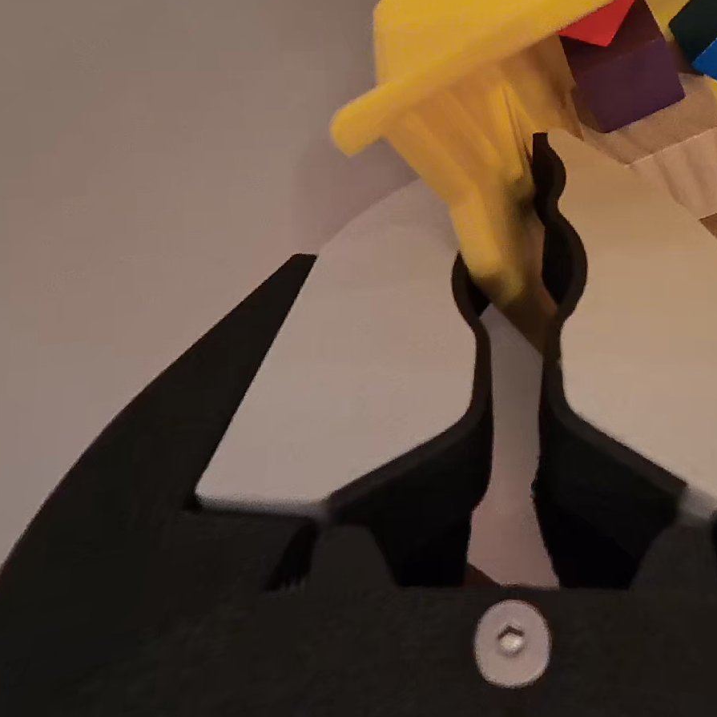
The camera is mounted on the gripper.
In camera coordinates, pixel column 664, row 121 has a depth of 15.0 cm.
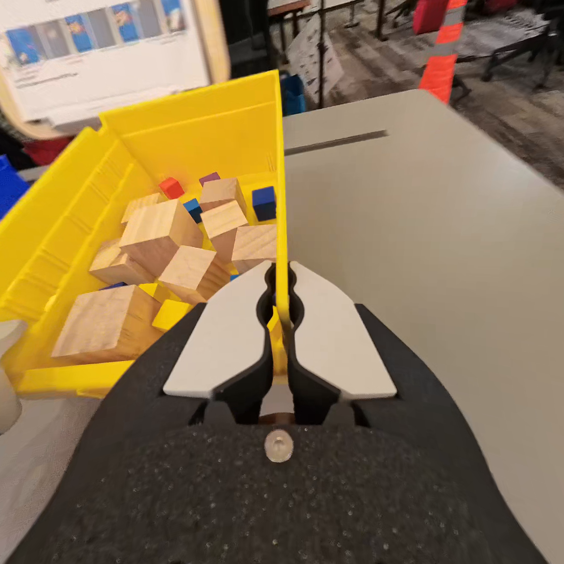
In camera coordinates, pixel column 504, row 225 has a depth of 27.5 cm.
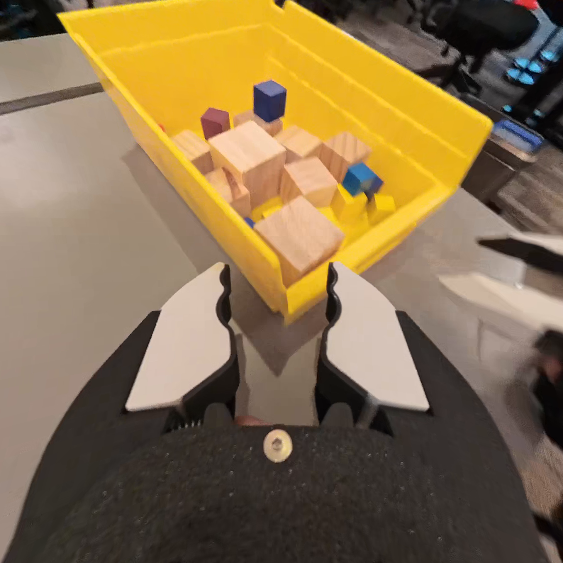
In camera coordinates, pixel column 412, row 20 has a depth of 235.7 cm.
